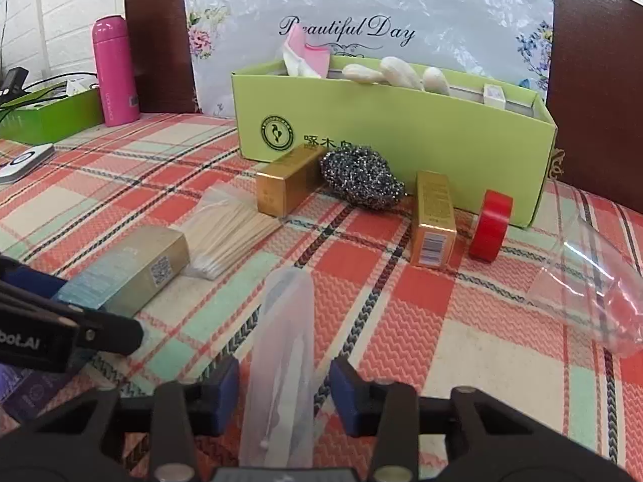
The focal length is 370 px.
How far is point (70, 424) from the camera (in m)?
0.07
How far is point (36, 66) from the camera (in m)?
0.73
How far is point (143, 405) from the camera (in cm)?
8.7
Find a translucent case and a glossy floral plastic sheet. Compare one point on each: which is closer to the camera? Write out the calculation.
Translucent case: pixel (283, 367), depth ~ 13.5 cm
Glossy floral plastic sheet: pixel (382, 6), depth ~ 33.1 cm
Comparison: 13.5 < 33.1
Closer to the camera: translucent case
